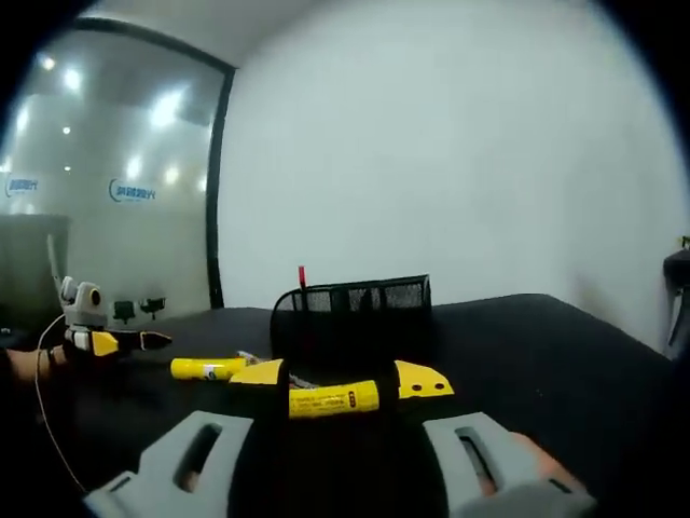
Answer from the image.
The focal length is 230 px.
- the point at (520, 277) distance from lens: 451 mm
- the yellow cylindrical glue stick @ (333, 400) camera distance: 158 mm
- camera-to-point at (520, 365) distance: 165 mm
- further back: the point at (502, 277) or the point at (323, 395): the point at (502, 277)
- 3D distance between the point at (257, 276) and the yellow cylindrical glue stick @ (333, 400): 765 mm
